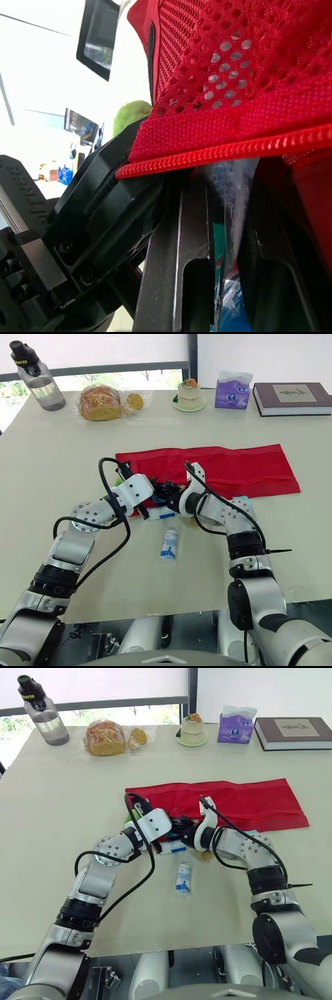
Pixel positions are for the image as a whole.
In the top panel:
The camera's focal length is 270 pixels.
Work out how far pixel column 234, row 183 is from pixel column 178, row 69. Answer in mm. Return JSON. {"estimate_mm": 34}
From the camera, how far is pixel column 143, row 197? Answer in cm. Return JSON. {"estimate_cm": 7.0}
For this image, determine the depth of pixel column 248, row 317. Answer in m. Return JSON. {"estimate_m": 0.065}
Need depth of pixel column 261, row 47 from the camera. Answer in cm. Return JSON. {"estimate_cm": 6.6}
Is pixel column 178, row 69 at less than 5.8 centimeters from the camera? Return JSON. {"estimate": false}
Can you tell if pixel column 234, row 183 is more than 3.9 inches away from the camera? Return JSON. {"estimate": false}
